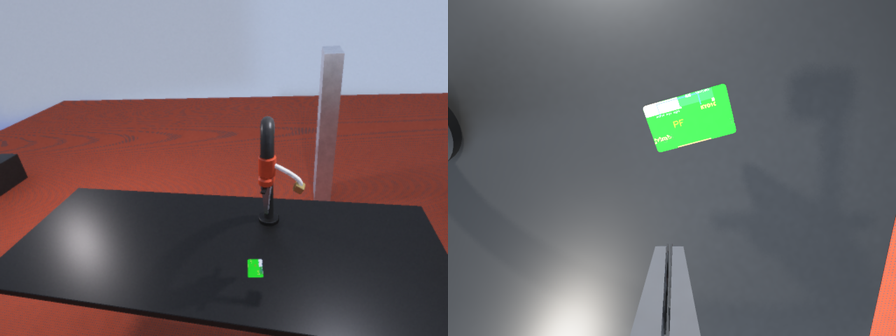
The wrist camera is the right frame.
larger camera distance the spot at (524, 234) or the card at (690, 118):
The spot at (524, 234)
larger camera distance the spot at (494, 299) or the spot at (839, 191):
The spot at (494, 299)
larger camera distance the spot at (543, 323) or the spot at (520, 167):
The spot at (543, 323)
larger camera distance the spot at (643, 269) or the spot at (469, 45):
The spot at (643, 269)
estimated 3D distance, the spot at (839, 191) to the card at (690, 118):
193mm
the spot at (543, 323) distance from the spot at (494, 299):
78mm
